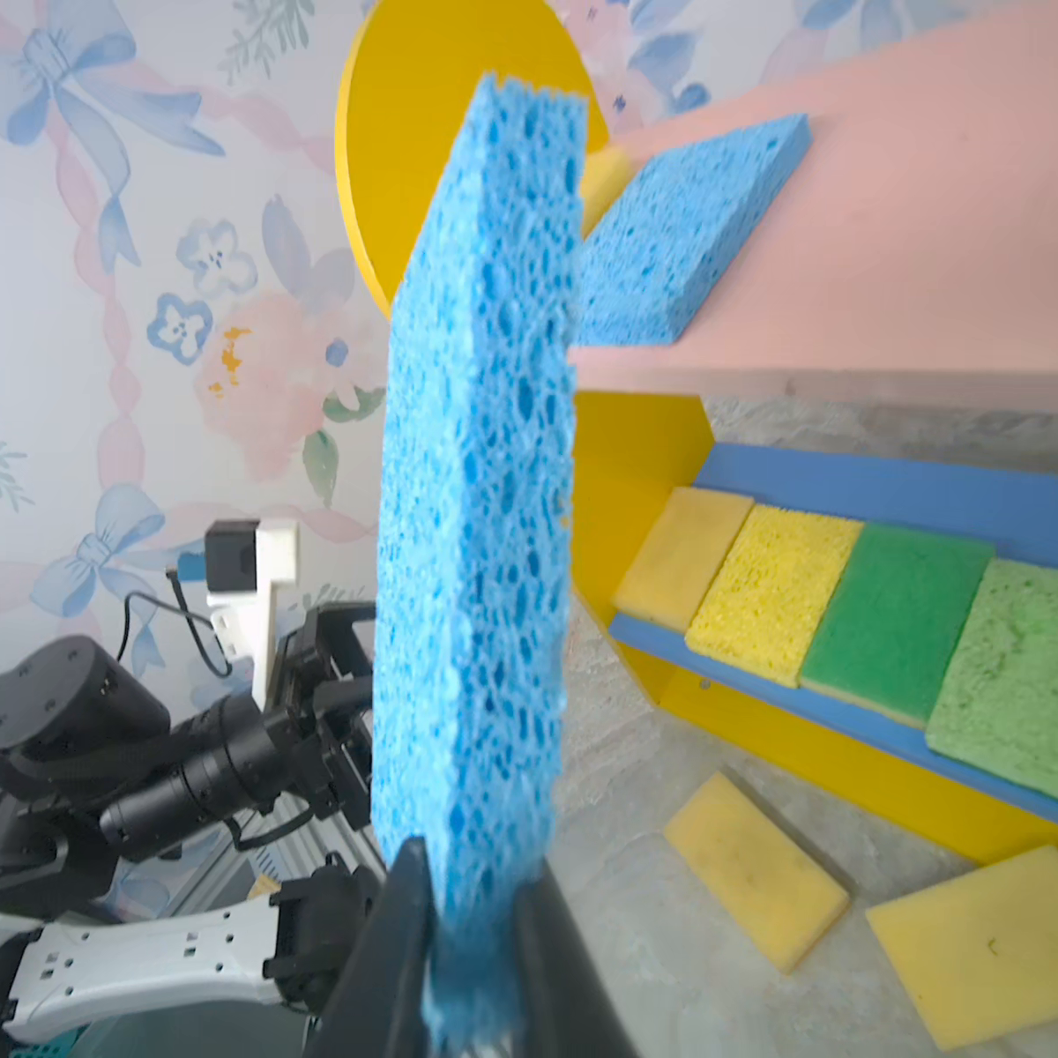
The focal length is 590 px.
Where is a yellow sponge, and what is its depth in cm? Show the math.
Position in the image: (769, 883)
Endpoints: (722, 904), (787, 836)
Apparent size = √((787 - 722)² + (904 - 836)²) = 94 px
True size ≈ 6.8 cm
Depth = focal length · true size / apparent size = 590 · 6.8 / 94 = 42.7 cm
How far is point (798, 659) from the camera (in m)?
0.38
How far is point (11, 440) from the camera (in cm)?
53.4
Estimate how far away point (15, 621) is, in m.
0.58
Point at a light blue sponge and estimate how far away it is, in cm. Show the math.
Position in the image: (674, 229)
Endpoints: (594, 345), (744, 128)
Apparent size = √((744 - 594)² + (345 - 128)²) = 264 px
True size ≈ 12.0 cm
Depth = focal length · true size / apparent size = 590 · 12.0 / 264 = 26.8 cm
